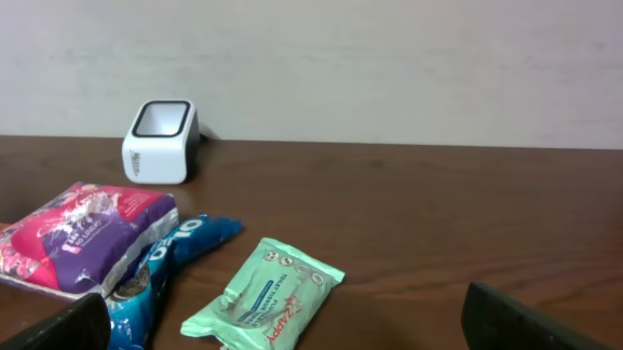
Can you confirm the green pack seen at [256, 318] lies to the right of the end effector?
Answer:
no
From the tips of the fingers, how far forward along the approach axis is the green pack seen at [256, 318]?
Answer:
12.3 centimeters
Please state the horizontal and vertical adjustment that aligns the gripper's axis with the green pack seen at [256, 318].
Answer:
left: 1.7 centimeters, down: 11.9 centimeters
